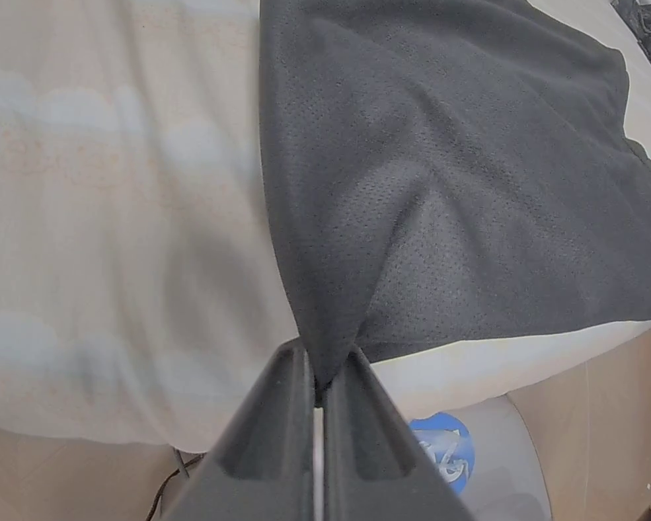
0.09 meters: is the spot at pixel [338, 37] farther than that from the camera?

yes

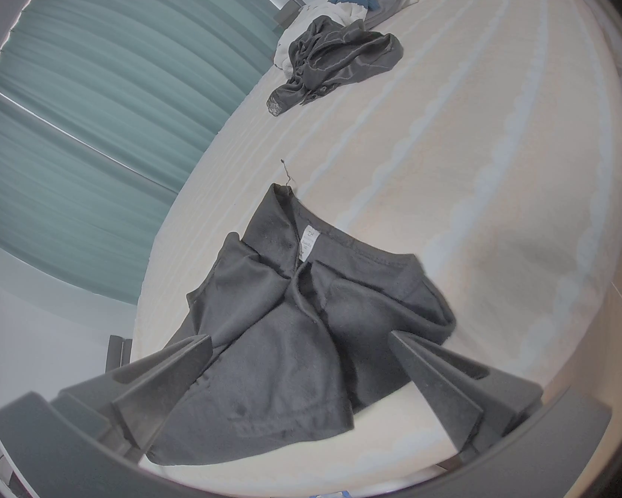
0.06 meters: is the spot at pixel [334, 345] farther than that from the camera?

yes

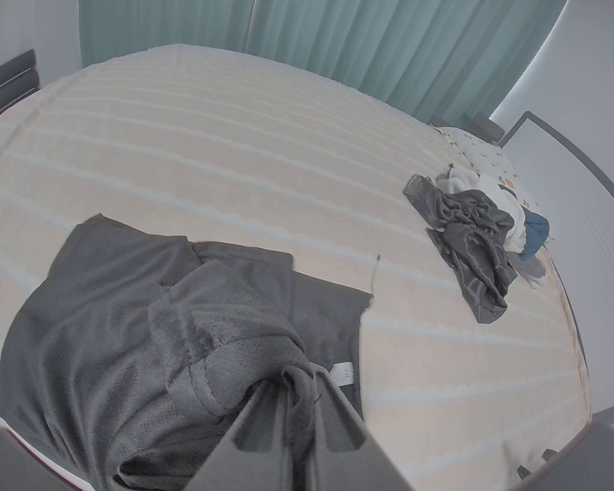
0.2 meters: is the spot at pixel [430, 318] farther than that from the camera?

yes

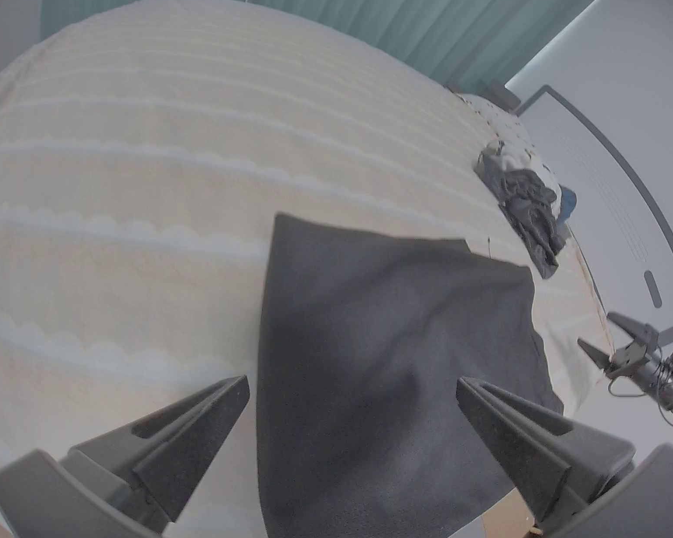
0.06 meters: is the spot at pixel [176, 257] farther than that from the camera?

yes

